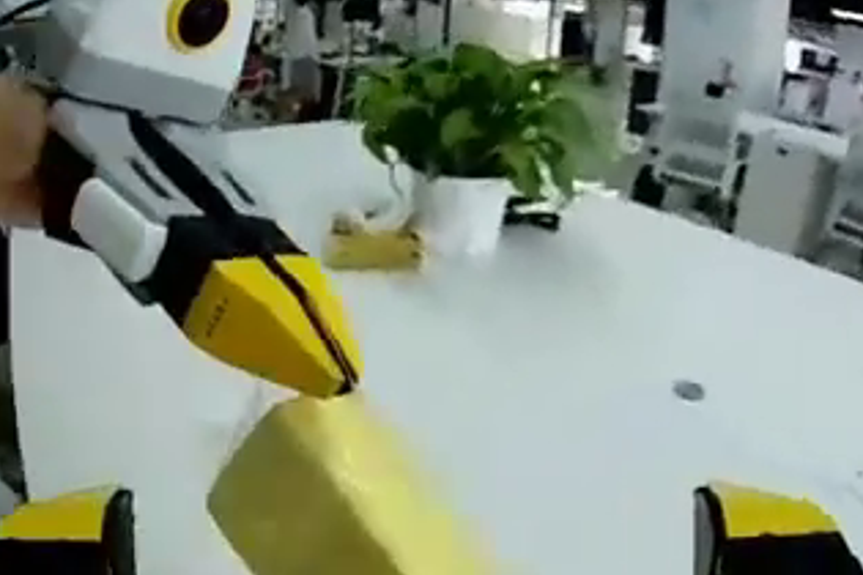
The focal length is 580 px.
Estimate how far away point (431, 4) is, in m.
5.572
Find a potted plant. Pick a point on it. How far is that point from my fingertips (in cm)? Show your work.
Where the fingertips would meet: pixel (461, 477), depth: about 12.8 cm
Potted plant: pixel (483, 127), depth: about 78.8 cm
Forward = object depth - fingertip depth = 78.8 - 12.8 = 66.0 cm
Right of the fingertips: about 8.6 cm
Down from the fingertips: about -21.6 cm
Straight-line distance = sqrt(forward^2 + right^2 + down^2) = sqrt(66.0^2 + 8.6^2 + (-21.6)^2) = 70.0 cm
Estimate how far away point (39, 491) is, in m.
0.375
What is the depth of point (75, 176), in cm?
16.5
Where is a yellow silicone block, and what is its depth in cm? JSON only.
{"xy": [327, 505], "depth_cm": 15.0}
